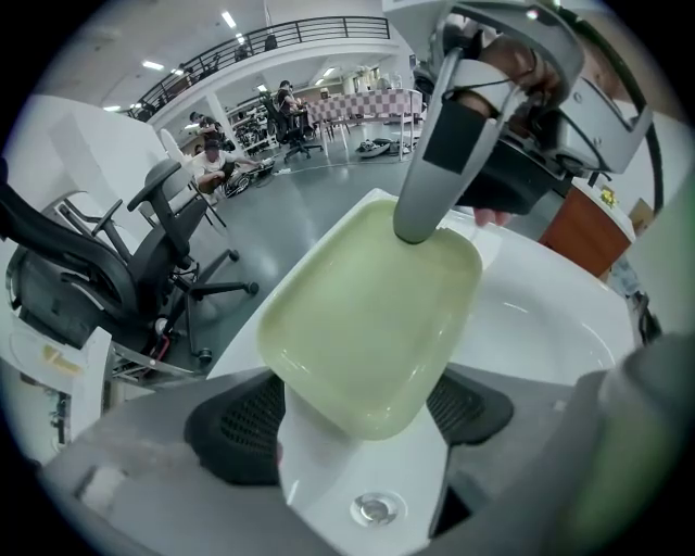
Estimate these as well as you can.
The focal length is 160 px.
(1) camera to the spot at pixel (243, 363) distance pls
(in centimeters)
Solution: about 10.2cm
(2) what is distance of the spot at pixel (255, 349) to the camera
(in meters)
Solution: about 0.108m
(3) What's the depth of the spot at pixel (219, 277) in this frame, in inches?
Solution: about 32.7in
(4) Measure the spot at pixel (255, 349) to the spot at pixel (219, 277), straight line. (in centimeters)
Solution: about 102.6cm
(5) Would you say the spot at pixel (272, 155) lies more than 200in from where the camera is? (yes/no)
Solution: no
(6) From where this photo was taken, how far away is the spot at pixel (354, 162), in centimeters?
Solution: about 155.6cm
